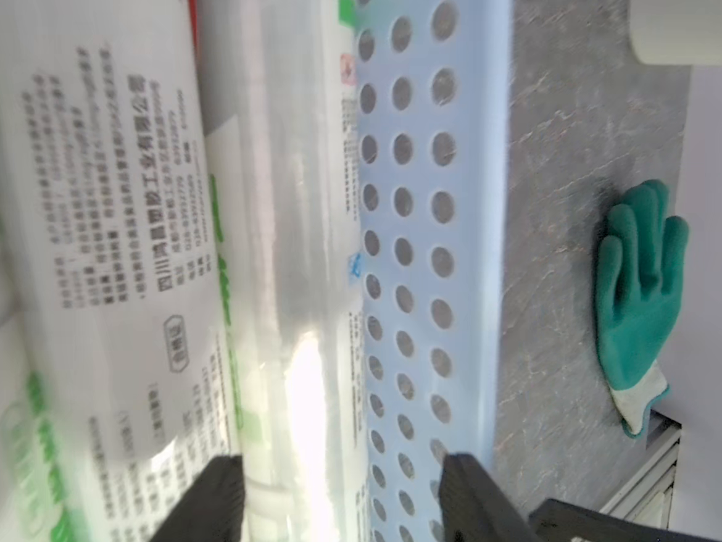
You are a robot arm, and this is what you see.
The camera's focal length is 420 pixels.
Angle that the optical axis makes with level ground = 51°
